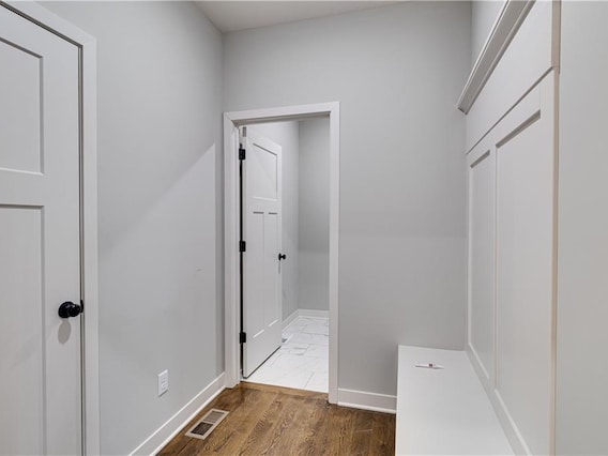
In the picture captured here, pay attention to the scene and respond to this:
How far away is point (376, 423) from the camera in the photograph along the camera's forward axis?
2170 mm

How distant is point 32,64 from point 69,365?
1188mm

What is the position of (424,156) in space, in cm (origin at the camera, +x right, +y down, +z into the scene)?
(78, -46, 224)

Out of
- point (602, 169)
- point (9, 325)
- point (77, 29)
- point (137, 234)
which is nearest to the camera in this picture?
point (602, 169)

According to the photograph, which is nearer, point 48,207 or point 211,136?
point 48,207

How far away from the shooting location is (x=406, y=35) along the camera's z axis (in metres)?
2.25

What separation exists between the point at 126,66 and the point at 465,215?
209 centimetres

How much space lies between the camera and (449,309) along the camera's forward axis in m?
2.22

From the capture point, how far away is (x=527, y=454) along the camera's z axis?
109 centimetres

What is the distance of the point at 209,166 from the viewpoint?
2.42m

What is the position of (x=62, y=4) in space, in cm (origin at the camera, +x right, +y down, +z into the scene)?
(-97, -89, 135)

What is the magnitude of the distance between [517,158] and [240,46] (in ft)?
7.12

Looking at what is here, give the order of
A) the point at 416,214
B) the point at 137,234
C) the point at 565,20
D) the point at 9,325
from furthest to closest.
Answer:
the point at 416,214 → the point at 137,234 → the point at 9,325 → the point at 565,20

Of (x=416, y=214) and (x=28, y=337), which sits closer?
(x=28, y=337)

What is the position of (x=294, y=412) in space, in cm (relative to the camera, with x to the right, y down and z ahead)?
(-6, 123, 227)

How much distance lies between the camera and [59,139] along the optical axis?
4.43 feet

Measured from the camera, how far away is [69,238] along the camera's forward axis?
140 cm

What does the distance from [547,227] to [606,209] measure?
27 cm

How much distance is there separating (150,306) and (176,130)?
1055 mm

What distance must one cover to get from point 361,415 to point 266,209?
1794mm

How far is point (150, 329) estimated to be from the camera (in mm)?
1857

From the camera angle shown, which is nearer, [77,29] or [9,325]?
[9,325]

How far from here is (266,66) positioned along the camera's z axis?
2.51 m
